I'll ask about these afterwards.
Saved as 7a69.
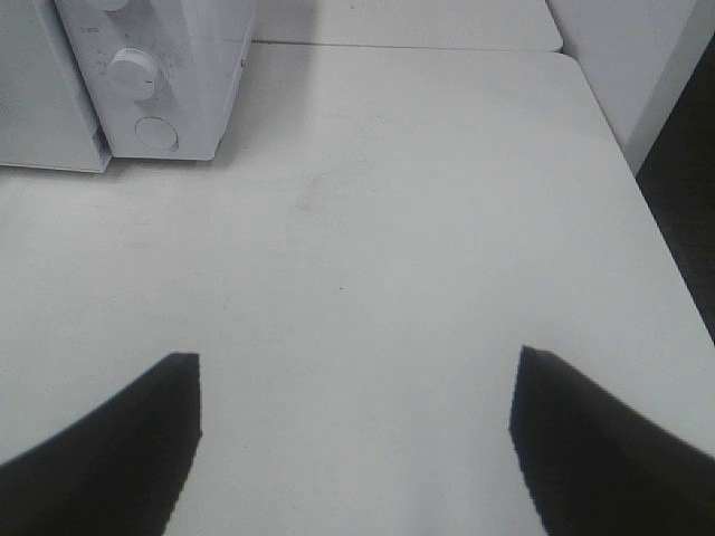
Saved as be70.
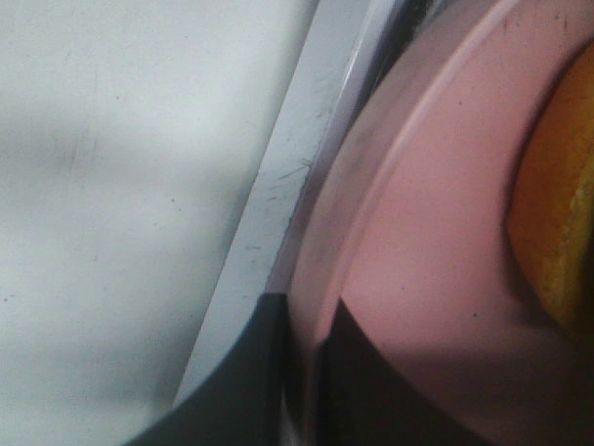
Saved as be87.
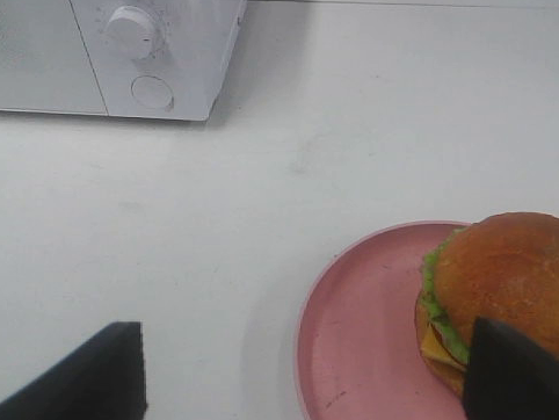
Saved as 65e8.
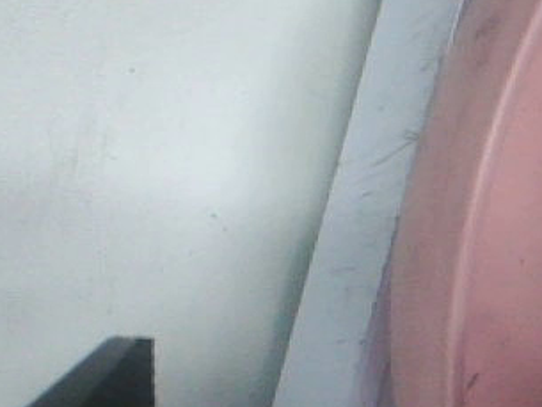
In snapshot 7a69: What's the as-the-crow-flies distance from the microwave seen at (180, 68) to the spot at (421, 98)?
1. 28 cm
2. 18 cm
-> 1.
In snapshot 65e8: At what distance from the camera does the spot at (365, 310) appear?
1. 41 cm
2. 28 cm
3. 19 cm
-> 3.
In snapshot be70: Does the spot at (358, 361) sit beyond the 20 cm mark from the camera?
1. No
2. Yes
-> 1.
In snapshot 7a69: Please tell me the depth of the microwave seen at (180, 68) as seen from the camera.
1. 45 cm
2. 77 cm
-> 1.
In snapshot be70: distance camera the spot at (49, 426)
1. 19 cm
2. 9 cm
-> 1.
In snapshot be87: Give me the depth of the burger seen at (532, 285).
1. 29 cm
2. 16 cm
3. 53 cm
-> 1.
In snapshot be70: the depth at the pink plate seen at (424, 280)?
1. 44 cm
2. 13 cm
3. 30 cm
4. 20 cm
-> 2.
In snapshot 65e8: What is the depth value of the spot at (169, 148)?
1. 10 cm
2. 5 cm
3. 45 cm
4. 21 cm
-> 4.
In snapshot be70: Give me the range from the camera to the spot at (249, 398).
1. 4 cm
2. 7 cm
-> 2.
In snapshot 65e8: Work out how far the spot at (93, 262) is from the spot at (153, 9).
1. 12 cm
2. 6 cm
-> 2.
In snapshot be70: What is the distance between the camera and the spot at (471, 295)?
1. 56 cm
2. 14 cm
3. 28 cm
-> 2.
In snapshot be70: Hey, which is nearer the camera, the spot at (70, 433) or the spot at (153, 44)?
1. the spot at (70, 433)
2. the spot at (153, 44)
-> 2.
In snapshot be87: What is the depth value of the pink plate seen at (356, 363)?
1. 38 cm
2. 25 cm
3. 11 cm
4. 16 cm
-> 1.
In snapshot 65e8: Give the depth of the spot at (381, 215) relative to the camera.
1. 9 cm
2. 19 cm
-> 2.
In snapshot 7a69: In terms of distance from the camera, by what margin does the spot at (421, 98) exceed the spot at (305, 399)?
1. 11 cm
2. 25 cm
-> 2.
